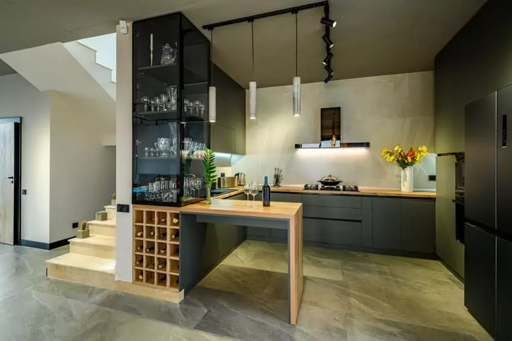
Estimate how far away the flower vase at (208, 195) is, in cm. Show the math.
Endpoints: (208, 183), (208, 204)
Actual size ≈ 24.4 cm
Apparent size = 204 − 183 = 21 px
Focal length ≈ 240 px
Distance = focal length × actual size ÷ apparent size = 240 × 24.4 ÷ 21 = 278.9 cm
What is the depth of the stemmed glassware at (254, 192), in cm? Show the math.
Endpoints: (254, 182), (254, 201)
Actual size ≈ 20.2 cm
Apparent size = 201 − 182 = 19 px
Distance = focal length × actual size ÷ apparent size = 240 × 20.2 ÷ 19 = 255.2 cm
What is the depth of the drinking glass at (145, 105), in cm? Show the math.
Endpoints: (145, 96), (145, 112)
Actual size ≈ 17.7 cm
Apparent size = 112 − 96 = 16 px
Distance = focal length × actual size ÷ apparent size = 240 × 17.7 ÷ 16 = 265.5 cm
